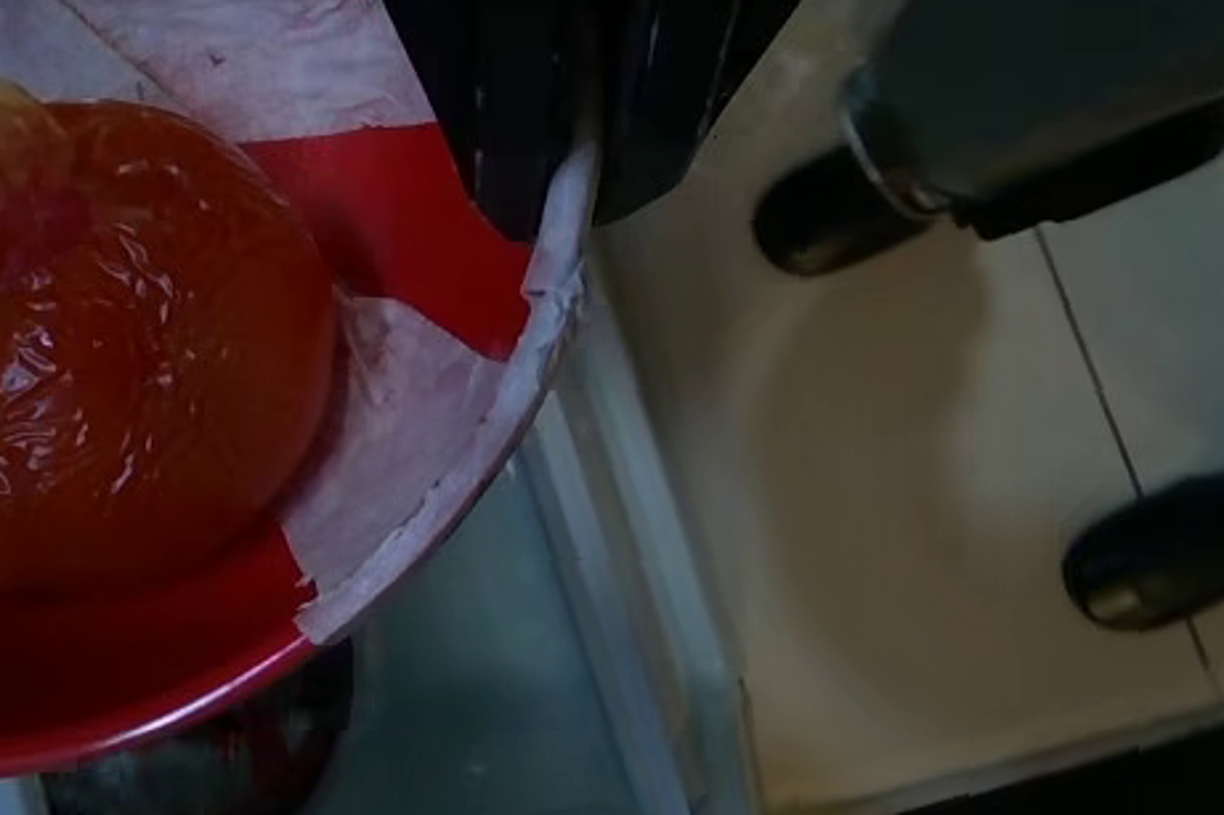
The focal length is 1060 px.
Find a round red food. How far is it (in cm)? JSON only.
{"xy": [62, 346], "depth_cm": 11.7}
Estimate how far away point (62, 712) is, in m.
0.109
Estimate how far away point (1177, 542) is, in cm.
59.4
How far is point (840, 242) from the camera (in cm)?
64.4
